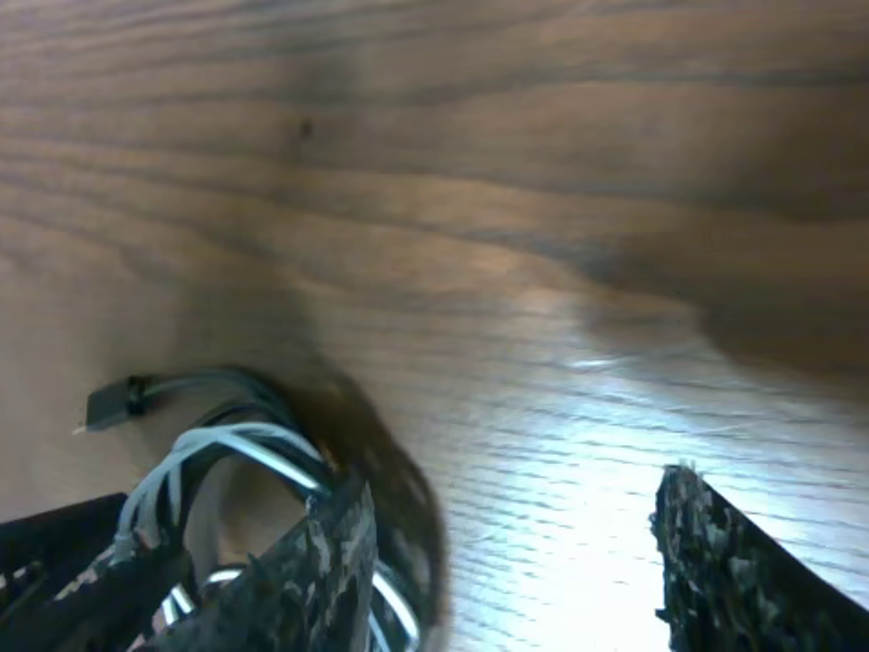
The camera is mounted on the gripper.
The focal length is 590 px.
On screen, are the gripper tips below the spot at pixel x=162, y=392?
Yes.
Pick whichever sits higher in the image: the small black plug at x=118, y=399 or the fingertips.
The small black plug at x=118, y=399.
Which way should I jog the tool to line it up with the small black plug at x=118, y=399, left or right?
Left.
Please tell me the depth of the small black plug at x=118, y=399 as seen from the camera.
About 21.7 centimeters.
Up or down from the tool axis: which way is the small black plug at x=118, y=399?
Down.
